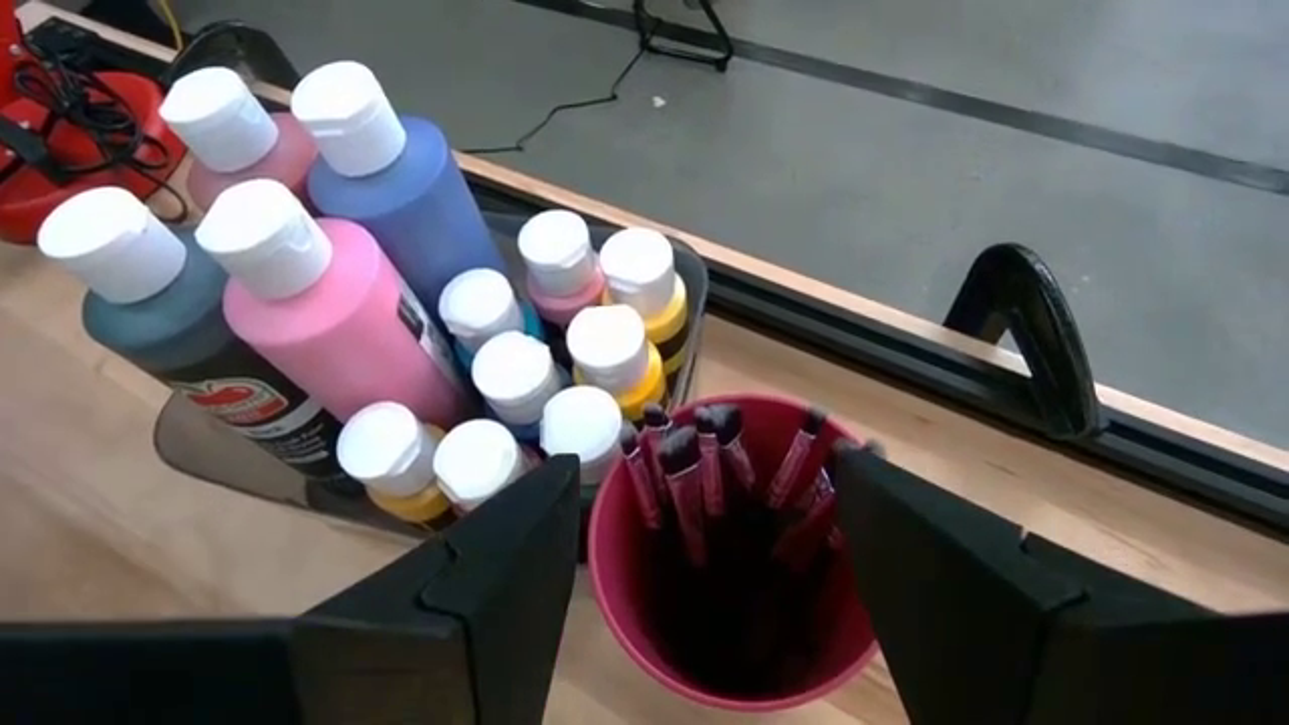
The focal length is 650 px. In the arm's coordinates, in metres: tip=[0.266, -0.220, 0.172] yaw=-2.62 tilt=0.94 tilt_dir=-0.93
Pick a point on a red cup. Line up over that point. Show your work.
Red cup: pixel (641, 591)
Going straight down, the gripper lands at: (751, 620)
Offset right in the picture ≈ -0.029 m
Offset up in the picture ≈ 0.002 m
Picture right, in the arm's axes = (cos(yaw), sin(yaw)) = (cos(-2.62), sin(-2.62)) = (-0.867, -0.498)
Picture up, in the arm's axes = (-sin(yaw), cos(yaw)) = (0.498, -0.867)
Move = offset right * picture right + offset up * picture up = -0.029 * (-0.867, -0.498) + 0.002 * (0.498, -0.867) = (0.026, 0.013) m
Target = tip + move = (0.266, -0.220) + (0.026, 0.013) = (0.292, -0.207) m
Distance to move = sqrt(0.026^2 + 0.013^2) = 0.029 m
Lined up to begin with (within 0.02 m)? 0.029 >= 0.02, so no
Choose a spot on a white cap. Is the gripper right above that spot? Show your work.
White cap: pixel (105, 238)
Going straight down, the gripper lands at: (751, 620)
Offset right in the picture ≈ -0.172 m
Offset up in the picture ≈ 0.085 m
Picture right, in the arm's axes = (cos(yaw), sin(yaw)) = (cos(-2.62), sin(-2.62)) = (-0.867, -0.498)
Picture up, in the arm's axes = (-sin(yaw), cos(yaw)) = (0.498, -0.867)
Move = offset right * picture right + offset up * picture up = -0.172 * (-0.867, -0.498) + 0.085 * (0.498, -0.867) = (0.191, 0.012) m
Target = tip + move = (0.266, -0.220) + (0.191, 0.012) = (0.457, -0.208) m
Distance to move = sqrt(0.191^2 + 0.012^2) = 0.191 m
Lined up (within 0.02 m)? 0.191 >= 0.02, so no
